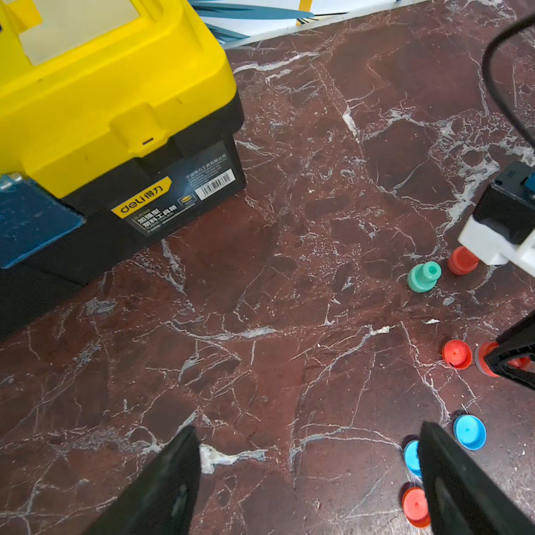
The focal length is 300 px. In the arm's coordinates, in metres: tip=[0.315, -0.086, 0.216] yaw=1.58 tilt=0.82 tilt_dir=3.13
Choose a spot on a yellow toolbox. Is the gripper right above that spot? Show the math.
Yellow toolbox: pixel (62, 112)
Going straight down, the gripper lands at: (305, 399)
Offset right in the image ≈ -0.146 m
Offset up in the image ≈ 0.155 m
Image right, in the arm's axes = (cos(yaw), sin(yaw)) = (cos(1.58), sin(1.58)) = (-0.009, 1.000)
Image up, in the arm's axes = (-sin(yaw), cos(yaw)) = (-1.000, -0.009)
Move = offset right × image right + offset up × image up = -0.146 × (-0.009, 1.000) + 0.155 × (-1.000, -0.009) = (-0.154, -0.147) m
Goal = tip + move = (0.315, -0.086) + (-0.154, -0.147) = (0.161, -0.233) m
Distance to move = √((-0.154)² + (-0.147)²) = 0.213 m
Lined up (within 0.02 m)? 0.213 ≥ 0.02, so no
